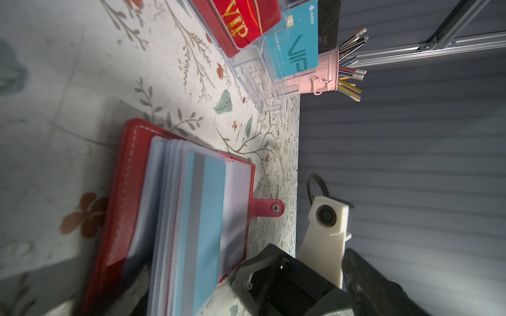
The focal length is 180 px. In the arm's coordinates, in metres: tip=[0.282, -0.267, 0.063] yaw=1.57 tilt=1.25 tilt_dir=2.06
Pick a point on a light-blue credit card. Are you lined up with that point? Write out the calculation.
Light-blue credit card: pixel (211, 218)
Going straight down, the gripper lands at: (199, 250)
Gap right in the image ≈ 0.013 m
Gap up in the image ≈ 0.013 m
Image right, in the arm's axes = (cos(yaw), sin(yaw)) = (cos(1.57), sin(1.57)) = (0.001, 1.000)
Image up, in the arm's axes = (-sin(yaw), cos(yaw)) = (-1.000, 0.001)
Move = gap right × image right + gap up × image up = 0.013 × (0.001, 1.000) + 0.013 × (-1.000, 0.001) = (-0.013, 0.013) m
New position = tip + move = (0.282, -0.267) + (-0.013, 0.013) = (0.269, -0.254) m
Distance to move = √((-0.013)² + 0.013²) = 0.018 m
Lined up (within 0.02 m)? 0.018 < 0.02, so yes
